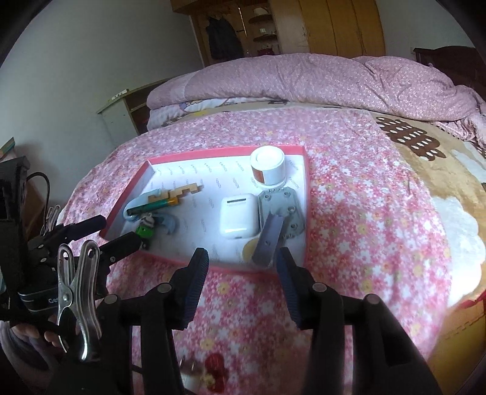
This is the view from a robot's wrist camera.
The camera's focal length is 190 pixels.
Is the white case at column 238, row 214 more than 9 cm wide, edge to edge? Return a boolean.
False
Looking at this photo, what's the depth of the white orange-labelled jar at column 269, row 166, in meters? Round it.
0.20
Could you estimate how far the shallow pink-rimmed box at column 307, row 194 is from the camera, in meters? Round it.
0.20
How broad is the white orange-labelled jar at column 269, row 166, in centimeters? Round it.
4
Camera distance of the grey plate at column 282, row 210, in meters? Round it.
0.21
